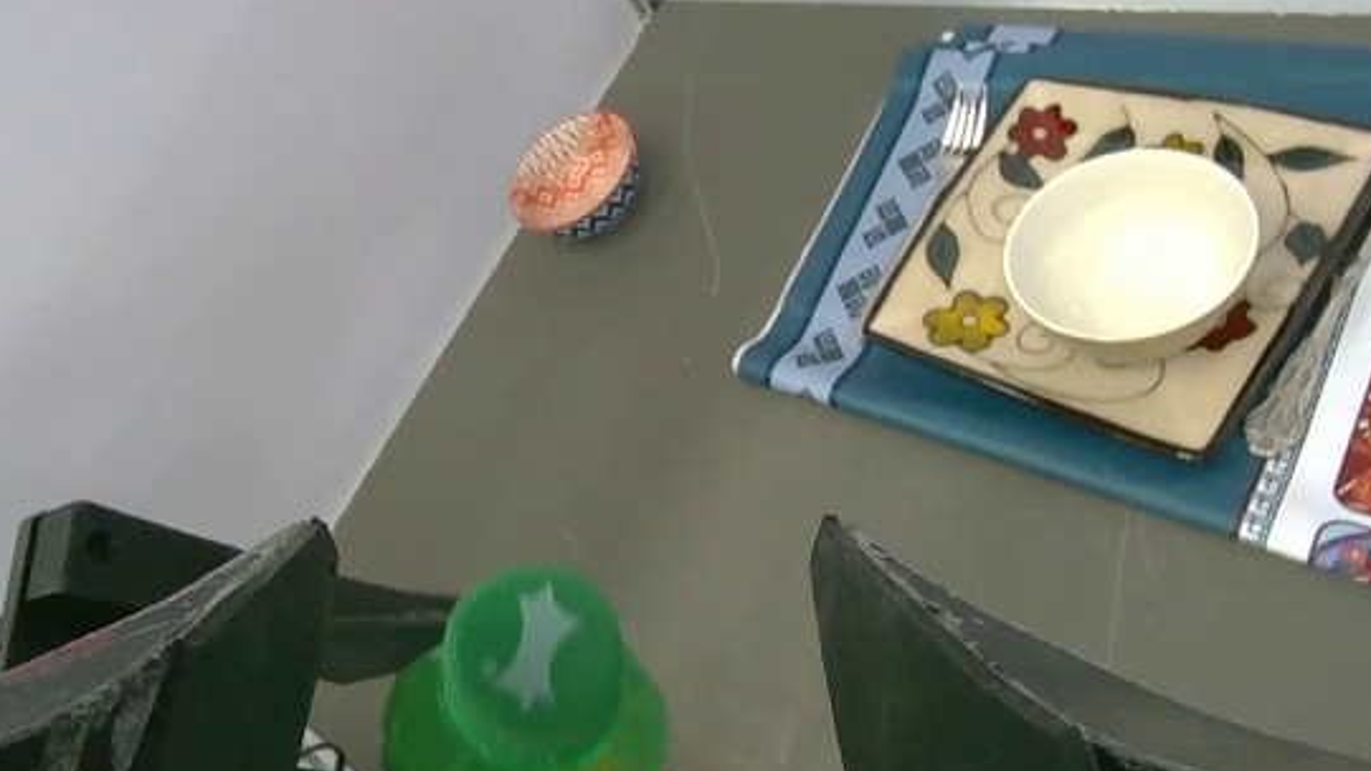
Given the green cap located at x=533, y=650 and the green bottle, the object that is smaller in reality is the green cap.
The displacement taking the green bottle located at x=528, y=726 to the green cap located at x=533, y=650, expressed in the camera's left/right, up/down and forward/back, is 1 millimeter to the right, 13 millimeters up and 0 millimeters back.
